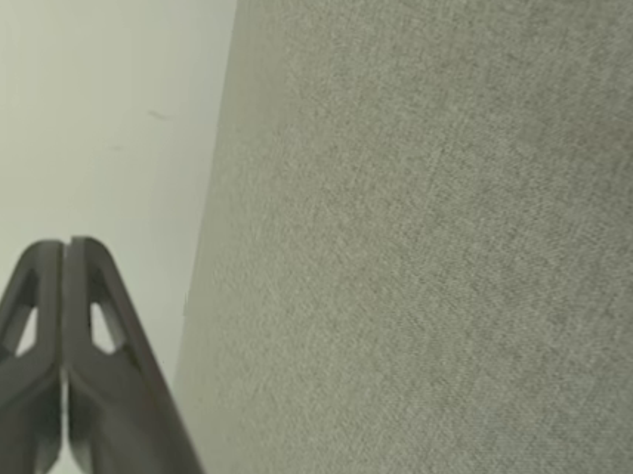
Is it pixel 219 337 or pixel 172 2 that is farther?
pixel 172 2

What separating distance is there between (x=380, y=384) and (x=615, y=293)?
0.093 meters

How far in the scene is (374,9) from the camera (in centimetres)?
27.3

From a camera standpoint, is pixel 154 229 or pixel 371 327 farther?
pixel 154 229

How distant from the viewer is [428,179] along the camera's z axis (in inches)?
9.33

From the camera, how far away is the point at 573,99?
0.623 feet

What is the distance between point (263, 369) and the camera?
34.6cm

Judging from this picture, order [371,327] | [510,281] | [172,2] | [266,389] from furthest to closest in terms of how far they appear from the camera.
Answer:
[172,2]
[266,389]
[371,327]
[510,281]

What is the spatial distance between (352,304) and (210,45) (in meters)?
0.396

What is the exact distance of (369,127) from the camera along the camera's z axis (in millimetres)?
271

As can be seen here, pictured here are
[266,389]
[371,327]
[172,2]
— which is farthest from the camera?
[172,2]

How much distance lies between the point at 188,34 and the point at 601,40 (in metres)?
0.464

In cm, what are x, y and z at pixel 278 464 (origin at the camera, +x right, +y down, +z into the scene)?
(-1.6, 9.9, 32.4)

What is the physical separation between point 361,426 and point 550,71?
13.0 centimetres

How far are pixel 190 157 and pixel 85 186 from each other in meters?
0.096

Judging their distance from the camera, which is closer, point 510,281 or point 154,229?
point 510,281

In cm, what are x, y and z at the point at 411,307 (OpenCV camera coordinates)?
(2.7, 2.2, 24.0)

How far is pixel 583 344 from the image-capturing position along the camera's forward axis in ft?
0.609

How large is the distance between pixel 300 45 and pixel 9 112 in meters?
0.317

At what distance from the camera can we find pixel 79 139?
22.80 inches

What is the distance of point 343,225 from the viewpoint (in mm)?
286

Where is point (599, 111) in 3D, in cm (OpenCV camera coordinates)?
(5.9, -2.8, 18.4)

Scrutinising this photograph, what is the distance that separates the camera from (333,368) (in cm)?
28.4
